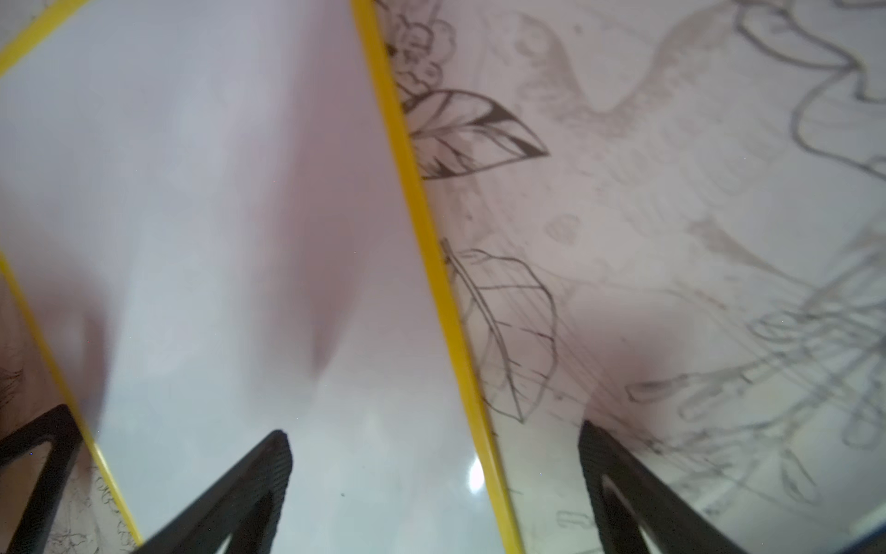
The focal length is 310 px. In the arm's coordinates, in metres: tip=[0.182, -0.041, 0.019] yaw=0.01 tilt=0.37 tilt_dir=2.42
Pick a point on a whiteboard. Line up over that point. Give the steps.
Whiteboard: at (239, 240)
Spot straight below the gripper: (448, 417)
Error right in the image ≈ -0.080 m
Error up in the image ≈ 0.055 m
Image right, in the arm's axes = (cos(yaw), sin(yaw)) = (cos(0.01), sin(0.01)) = (1.000, 0.010)
Image up, in the arm's axes = (-sin(yaw), cos(yaw)) = (-0.010, 1.000)
Move = error right × image right + error up × image up = -0.080 × (1.000, 0.010) + 0.055 × (-0.010, 1.000) = (-0.081, 0.054) m
Goal = tip + move = (0.182, -0.041) + (-0.081, 0.054) = (0.101, 0.013) m
Length of the move = √((-0.081)² + 0.054²) = 0.097 m
Lined up before moving (within 0.02 m)? 0.097 ≥ 0.02, so no
